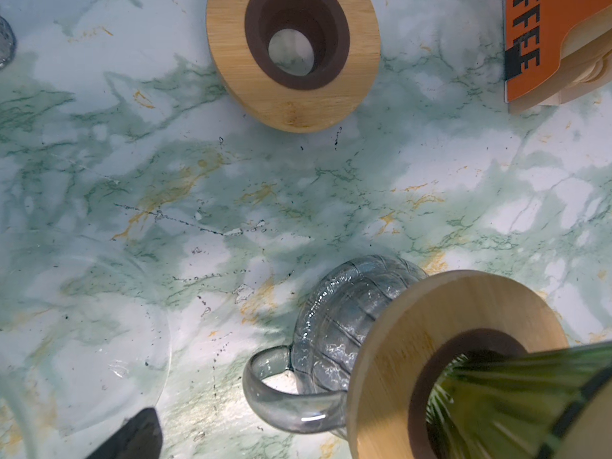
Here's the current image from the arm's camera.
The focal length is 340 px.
Prompt: Compare the depth of pixel x=209, y=258 and pixel x=443, y=169. Which is farther?
Response: pixel x=443, y=169

Prompt: Compare the depth of pixel x=412, y=287 and pixel x=316, y=123. Which is farther?
Response: pixel x=316, y=123

Prompt: Compare the depth of pixel x=55, y=12 and pixel x=477, y=70. Which is farther?
Response: pixel x=477, y=70

Prompt: How far does pixel x=285, y=107 sit from pixel x=477, y=70?
Response: approx. 6.2 inches

